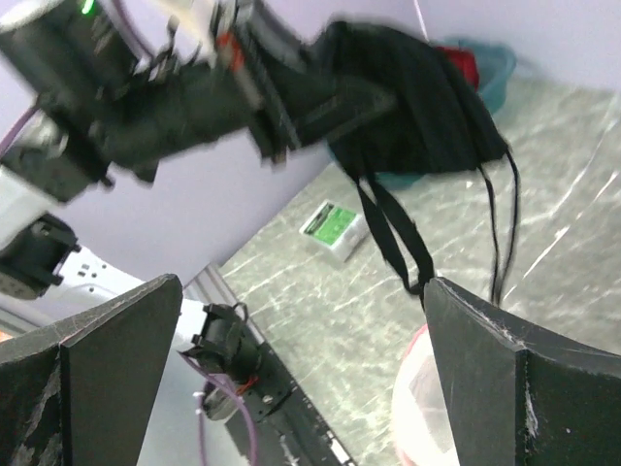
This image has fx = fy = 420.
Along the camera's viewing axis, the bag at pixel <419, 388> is 19.2 in out.
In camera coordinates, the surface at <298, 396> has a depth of 24.8 in.
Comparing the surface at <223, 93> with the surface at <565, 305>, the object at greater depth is the surface at <565, 305>.
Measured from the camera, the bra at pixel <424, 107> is 10.0 in away.
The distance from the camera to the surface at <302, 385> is 25.2 in.
